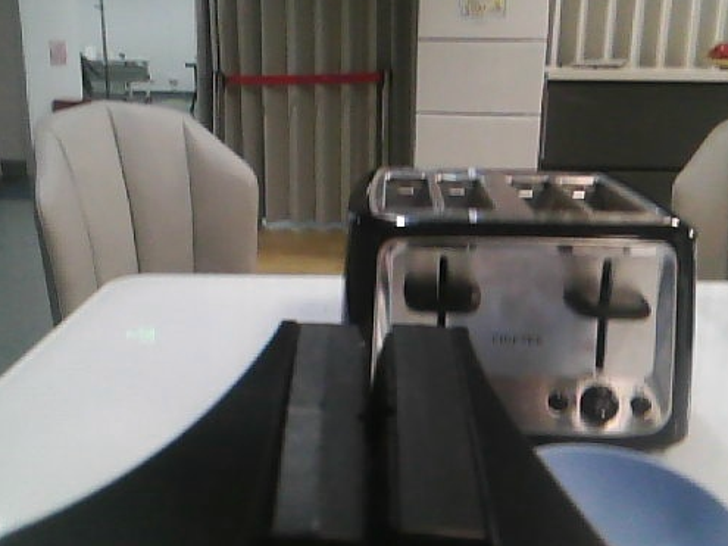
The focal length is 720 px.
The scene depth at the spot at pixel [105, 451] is 22 inches.
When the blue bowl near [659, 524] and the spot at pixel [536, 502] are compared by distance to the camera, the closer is the spot at pixel [536, 502].
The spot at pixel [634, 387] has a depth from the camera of 21 inches.
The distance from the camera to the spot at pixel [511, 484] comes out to 3 inches.
